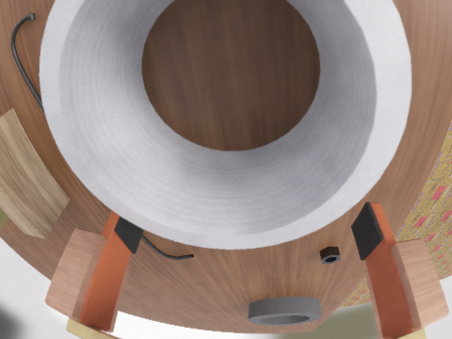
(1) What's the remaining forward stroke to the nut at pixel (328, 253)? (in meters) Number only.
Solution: 0.016
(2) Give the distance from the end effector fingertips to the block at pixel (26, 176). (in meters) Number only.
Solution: 0.169
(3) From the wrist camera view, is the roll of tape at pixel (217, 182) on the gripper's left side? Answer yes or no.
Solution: Yes
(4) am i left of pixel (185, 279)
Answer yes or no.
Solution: No
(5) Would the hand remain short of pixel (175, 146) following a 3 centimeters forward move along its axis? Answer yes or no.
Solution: No
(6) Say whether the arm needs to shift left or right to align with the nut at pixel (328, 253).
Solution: right
